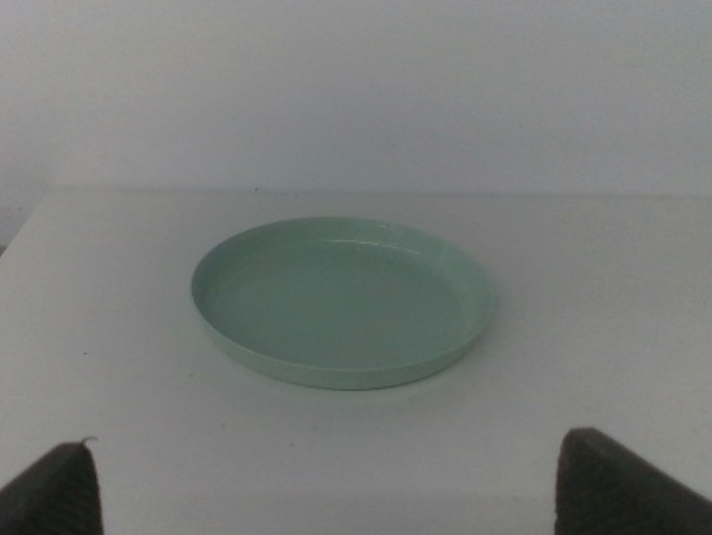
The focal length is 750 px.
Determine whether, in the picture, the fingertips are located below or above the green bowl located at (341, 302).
below
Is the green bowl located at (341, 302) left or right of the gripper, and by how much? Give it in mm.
right: 21 millimetres
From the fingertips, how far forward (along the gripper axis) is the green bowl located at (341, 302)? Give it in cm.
34.5 centimetres
